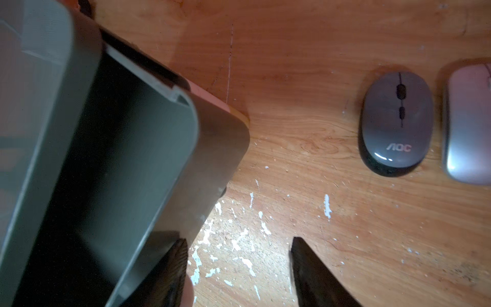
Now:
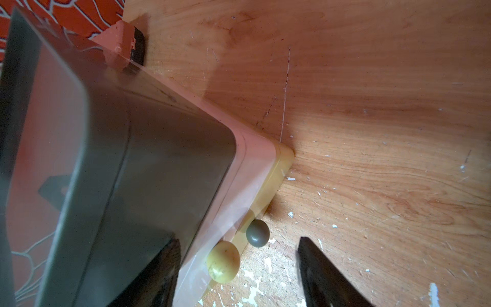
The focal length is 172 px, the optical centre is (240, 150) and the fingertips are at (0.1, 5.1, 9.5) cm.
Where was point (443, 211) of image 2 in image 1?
[332, 144]
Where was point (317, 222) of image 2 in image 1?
[254, 166]
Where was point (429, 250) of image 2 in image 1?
[324, 172]
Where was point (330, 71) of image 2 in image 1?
[263, 43]
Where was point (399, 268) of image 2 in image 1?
[307, 189]
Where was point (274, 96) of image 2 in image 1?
[221, 65]
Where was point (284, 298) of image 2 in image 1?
[231, 231]
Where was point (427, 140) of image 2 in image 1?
[324, 95]
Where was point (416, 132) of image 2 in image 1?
[318, 90]
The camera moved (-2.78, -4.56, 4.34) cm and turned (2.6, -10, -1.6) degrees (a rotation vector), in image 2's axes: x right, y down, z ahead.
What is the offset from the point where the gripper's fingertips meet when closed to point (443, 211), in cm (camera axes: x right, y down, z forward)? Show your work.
Match in image 1: (332, 144)
Lens distortion: small
Without the rotation = (332, 144) rotated by (-2.6, 10, 1.6) degrees = (375, 155)
Shift in x = 375 - 443 = -68 px
Pixels from centre = 375 - 240 = 135 px
Depth = (focal length * move right - pixels from centre * move ahead) / shift = (172 * (-2.78) - 135 * 4.34) / (-68) = (-478.16 - 585.9) / (-68) = -1064.06 / (-68) = 15.6 cm
Right of the camera: about 18.4 cm
Down from the camera: about 5.2 cm
Offset = (right, down, depth) - fingertips = (18.4, 5.2, 15.6) - (0.1, 5.1, 9.5) = (18.3, 0.1, 6.1) cm
Between the fingers? no
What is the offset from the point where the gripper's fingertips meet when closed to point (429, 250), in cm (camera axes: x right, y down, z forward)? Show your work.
Match in image 1: (324, 172)
Lens distortion: small
Without the rotation = (324, 172) rotated by (-2.6, 10, 1.6) degrees = (365, 186)
Shift in x = 365 - 429 = -64 px
Pixels from centre = 365 - 240 = 125 px
Depth = (focal length * move right - pixels from centre * move ahead) / shift = (172 * (-2.78) - 125 * 4.34) / (-64) = (-478.16 - 542.5) / (-64) = -1020.66 / (-64) = 15.9 cm
Right of the camera: about 17.5 cm
Down from the camera: about 8.7 cm
Offset = (right, down, depth) - fingertips = (17.5, 8.7, 15.9) - (0.1, 5.1, 9.5) = (17.4, 3.6, 6.4) cm
Between the fingers? no
